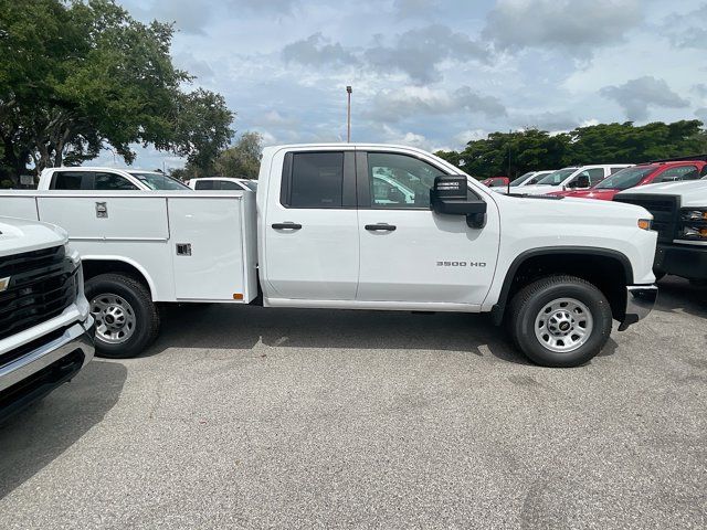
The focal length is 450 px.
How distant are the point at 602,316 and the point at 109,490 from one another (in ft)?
12.7

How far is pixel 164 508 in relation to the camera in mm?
2355

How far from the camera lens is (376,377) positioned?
12.7ft

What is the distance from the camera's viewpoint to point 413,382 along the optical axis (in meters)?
3.76

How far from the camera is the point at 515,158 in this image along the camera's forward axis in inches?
1390

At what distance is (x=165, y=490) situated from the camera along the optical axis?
2.48 m

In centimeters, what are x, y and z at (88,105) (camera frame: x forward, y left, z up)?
(1855, 1095, 661)

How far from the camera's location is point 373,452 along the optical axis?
2.82 meters

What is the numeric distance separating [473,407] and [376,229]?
1.65 m

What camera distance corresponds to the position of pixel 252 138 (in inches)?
2506

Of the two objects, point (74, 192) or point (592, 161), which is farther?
point (592, 161)

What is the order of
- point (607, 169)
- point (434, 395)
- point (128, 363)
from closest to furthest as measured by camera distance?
point (434, 395), point (128, 363), point (607, 169)

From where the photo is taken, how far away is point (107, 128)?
2028 cm

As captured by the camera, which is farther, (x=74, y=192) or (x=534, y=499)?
(x=74, y=192)

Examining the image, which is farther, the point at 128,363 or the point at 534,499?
the point at 128,363

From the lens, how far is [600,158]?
1361 inches

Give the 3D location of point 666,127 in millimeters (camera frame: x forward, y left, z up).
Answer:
(33688, -23551, 10343)

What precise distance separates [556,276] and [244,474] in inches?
120

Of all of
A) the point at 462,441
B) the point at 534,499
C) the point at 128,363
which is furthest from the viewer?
the point at 128,363

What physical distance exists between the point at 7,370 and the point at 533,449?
305 cm

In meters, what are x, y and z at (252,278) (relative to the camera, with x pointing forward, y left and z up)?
(4.17, 0.94, -0.13)

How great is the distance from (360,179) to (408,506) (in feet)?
8.66

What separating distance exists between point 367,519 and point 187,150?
35080 mm
